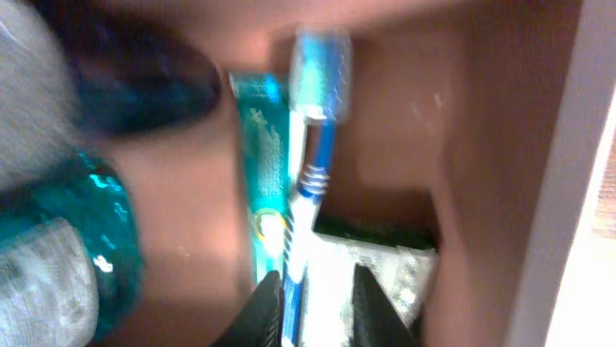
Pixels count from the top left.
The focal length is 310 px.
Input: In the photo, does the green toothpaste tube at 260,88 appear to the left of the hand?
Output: Yep
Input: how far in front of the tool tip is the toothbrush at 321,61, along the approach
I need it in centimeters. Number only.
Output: 6.8
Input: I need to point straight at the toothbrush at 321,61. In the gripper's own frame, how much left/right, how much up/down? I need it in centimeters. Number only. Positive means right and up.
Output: [0.7, 5.9]
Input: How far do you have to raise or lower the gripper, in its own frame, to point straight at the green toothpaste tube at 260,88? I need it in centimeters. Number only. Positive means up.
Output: 4.6
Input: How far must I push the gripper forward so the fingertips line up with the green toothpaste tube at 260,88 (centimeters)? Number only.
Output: 7.9
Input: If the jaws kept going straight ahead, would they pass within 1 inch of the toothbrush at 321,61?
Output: Nope
